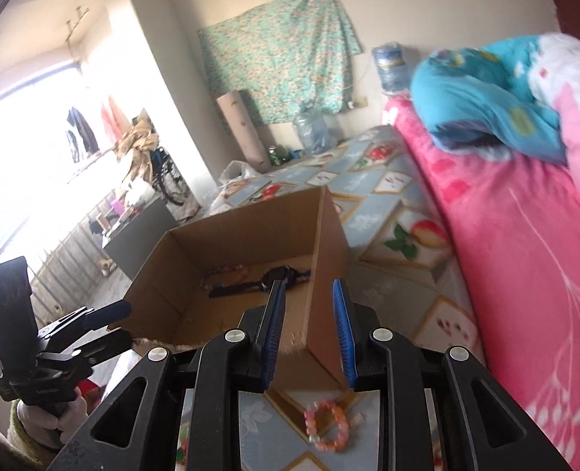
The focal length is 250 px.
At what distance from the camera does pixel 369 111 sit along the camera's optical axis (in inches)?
74.21

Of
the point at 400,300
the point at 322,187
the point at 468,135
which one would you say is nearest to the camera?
the point at 400,300

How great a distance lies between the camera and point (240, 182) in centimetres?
80.4

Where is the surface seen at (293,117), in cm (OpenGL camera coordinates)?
(1.4, 104.0, -205.5)

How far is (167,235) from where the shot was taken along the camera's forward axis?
0.419 m

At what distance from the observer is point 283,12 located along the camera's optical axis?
1.443 metres

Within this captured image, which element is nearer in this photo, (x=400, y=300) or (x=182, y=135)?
(x=400, y=300)

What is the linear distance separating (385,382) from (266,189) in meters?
0.636

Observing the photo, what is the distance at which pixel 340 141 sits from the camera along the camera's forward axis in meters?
2.095

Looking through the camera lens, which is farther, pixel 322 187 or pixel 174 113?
pixel 174 113

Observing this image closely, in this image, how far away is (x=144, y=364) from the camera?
62 mm

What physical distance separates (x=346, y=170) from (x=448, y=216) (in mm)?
301

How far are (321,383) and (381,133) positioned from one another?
0.617 metres

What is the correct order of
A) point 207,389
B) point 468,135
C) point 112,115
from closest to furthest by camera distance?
1. point 207,389
2. point 468,135
3. point 112,115

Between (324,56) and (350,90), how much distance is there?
360 millimetres

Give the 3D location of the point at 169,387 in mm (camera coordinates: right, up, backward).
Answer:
(-37, -46, -60)

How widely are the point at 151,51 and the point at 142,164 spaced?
0.972 m

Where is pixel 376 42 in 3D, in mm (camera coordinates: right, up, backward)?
(662, 1547, -1483)

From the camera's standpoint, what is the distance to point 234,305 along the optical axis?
376mm

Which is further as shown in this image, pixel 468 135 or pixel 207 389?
pixel 468 135

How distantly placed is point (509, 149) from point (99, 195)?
2871mm

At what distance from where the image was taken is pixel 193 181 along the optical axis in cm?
201.5

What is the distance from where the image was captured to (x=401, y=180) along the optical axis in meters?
0.405
